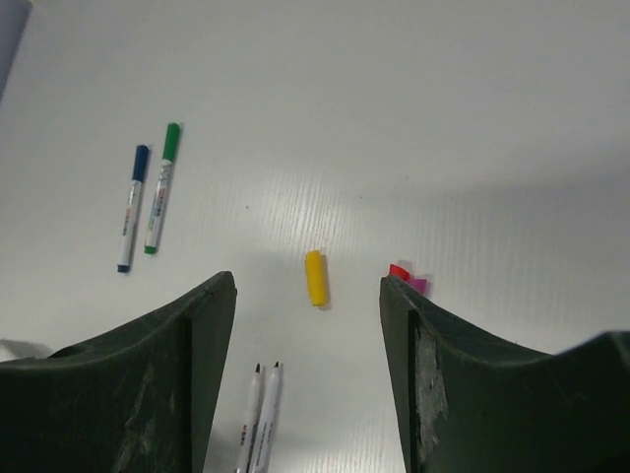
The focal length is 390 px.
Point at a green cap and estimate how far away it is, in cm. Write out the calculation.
Location: (173, 130)
Edges: (168, 159), (175, 124)
Apparent size = √((175 - 168)² + (159 - 124)²) = 36 px
Real size ≈ 4.0 cm
Depth = focal length × real size / apparent size = 390 × 4.0 / 36 = 43.3 cm
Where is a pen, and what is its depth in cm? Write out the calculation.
Location: (141, 162)
Edges: (122, 272), (143, 145)
Apparent size = √((143 - 122)² + (272 - 145)²) = 129 px
Real size ≈ 14.0 cm
Depth = focal length × real size / apparent size = 390 × 14.0 / 129 = 42.3 cm
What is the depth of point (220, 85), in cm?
40.5
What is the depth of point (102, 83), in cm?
50.2
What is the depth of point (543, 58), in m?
0.272
